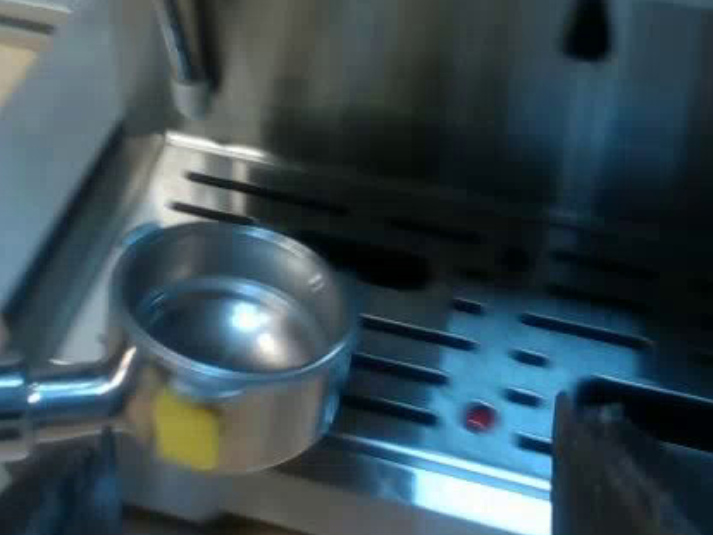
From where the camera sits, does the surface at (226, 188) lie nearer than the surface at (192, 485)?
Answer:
No
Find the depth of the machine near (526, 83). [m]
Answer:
The machine near (526, 83) has a depth from the camera of 0.350 metres.
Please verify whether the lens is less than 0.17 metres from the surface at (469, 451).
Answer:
No
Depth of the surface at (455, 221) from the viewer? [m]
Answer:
Seen from the camera, the surface at (455, 221) lies at a depth of 0.382 metres.
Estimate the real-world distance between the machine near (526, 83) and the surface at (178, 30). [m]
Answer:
The straight-line distance between the machine near (526, 83) and the surface at (178, 30) is 0.121 metres.
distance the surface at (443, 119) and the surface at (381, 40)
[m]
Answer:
The vector from the surface at (443, 119) to the surface at (381, 40) has a length of 0.036 metres.
